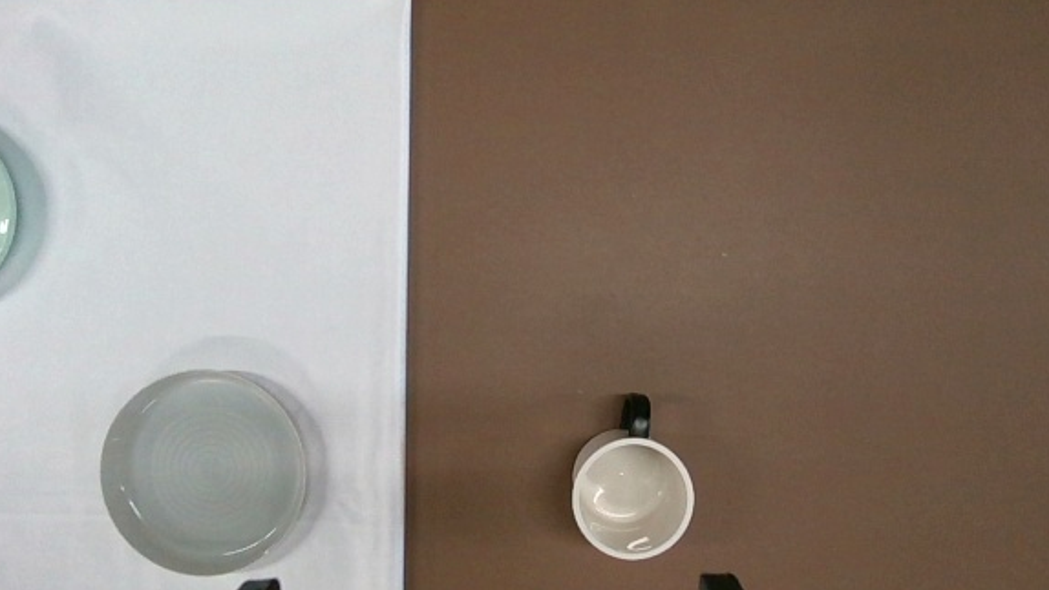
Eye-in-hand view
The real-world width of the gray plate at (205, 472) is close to 19 centimeters.
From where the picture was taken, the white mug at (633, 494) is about 63 centimeters away.
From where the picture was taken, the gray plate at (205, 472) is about 64 centimeters away.
